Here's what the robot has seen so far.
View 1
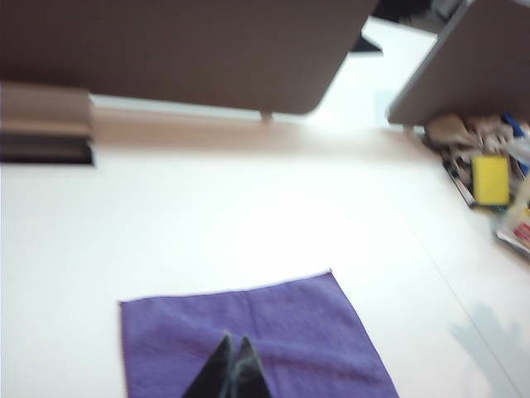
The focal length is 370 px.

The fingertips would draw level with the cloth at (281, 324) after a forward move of 26.3 centimetres.
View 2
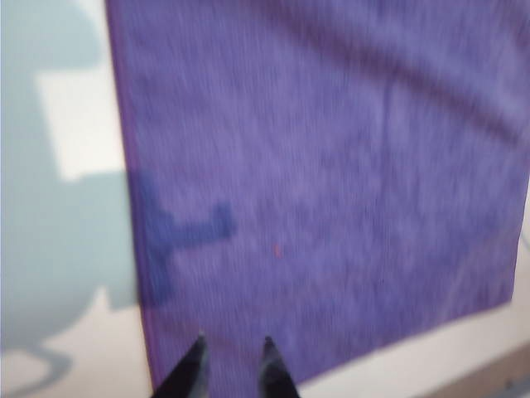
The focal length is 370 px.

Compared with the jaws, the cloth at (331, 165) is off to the right.
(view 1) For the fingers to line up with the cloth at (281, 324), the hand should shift 1.9 centimetres to the right.
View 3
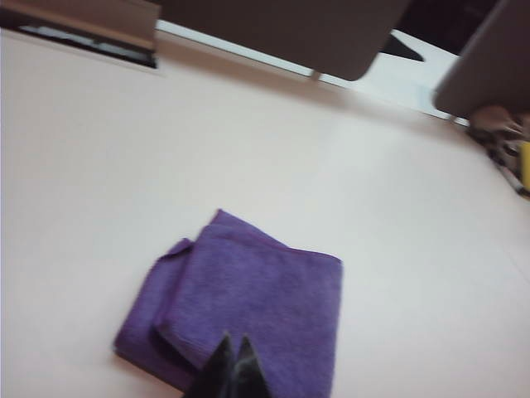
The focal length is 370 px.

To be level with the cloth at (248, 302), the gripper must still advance 16.4 centimetres.
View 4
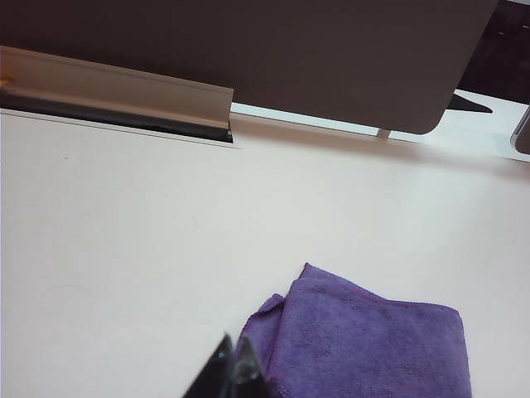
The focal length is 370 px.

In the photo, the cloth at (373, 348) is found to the right of the gripper.
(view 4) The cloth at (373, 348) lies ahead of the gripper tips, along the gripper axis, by 12.3 centimetres.
